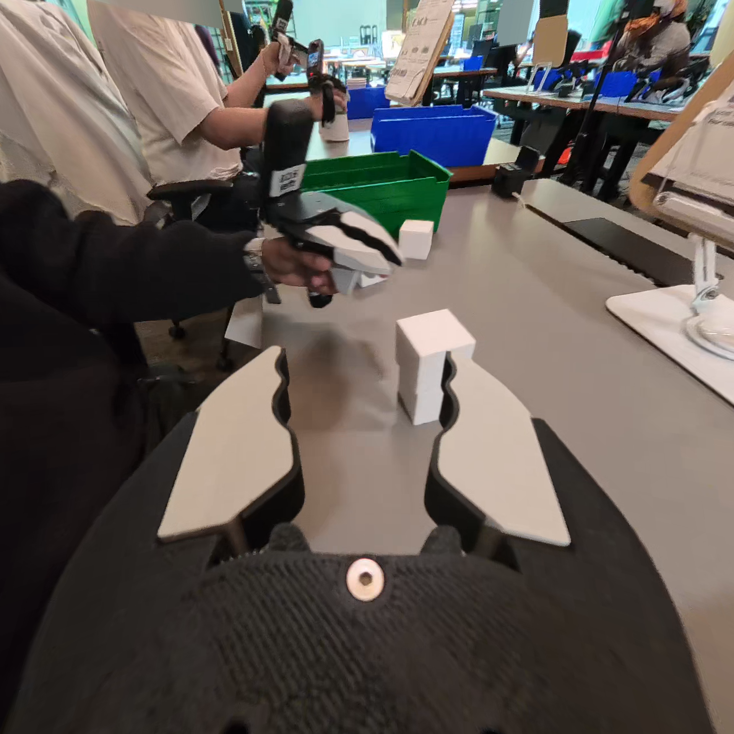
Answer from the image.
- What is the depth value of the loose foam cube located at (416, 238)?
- 20.4 inches
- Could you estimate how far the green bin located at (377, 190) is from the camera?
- 20.8 inches
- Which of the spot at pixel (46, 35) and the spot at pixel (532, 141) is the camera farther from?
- the spot at pixel (532, 141)
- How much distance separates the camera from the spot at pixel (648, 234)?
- 22.7 inches
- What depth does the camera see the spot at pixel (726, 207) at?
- 11.3 inches
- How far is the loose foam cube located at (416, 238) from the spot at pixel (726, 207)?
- 13.7 inches
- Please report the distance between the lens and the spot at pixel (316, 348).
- 15.4 inches
